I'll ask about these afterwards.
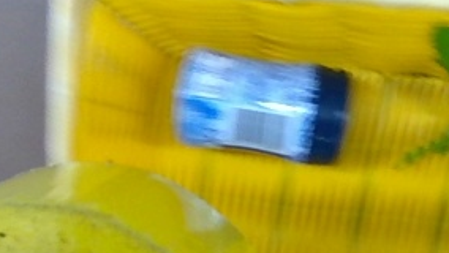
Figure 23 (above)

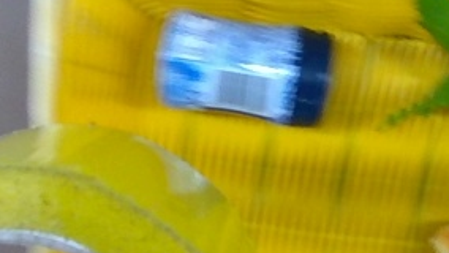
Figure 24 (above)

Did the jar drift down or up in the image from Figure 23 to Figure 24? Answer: Up
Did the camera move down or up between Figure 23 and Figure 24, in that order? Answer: Down
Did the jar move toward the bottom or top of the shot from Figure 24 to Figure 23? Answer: Bottom
